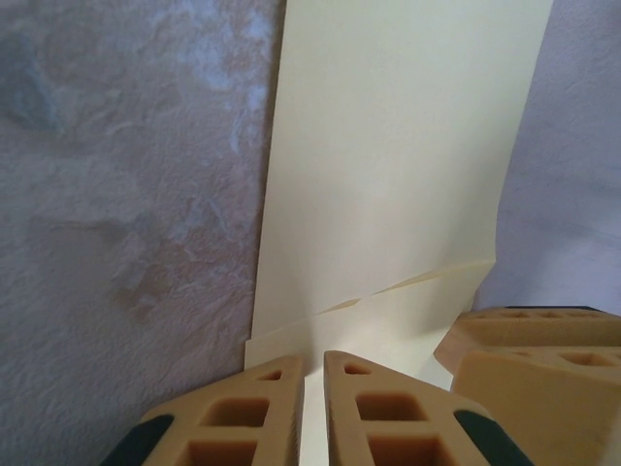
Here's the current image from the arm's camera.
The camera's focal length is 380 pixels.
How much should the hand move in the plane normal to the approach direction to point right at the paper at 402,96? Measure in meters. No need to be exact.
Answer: 0.02 m to the right, 0.06 m up.
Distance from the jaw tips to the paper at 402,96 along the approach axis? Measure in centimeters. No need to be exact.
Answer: Around 2 cm.
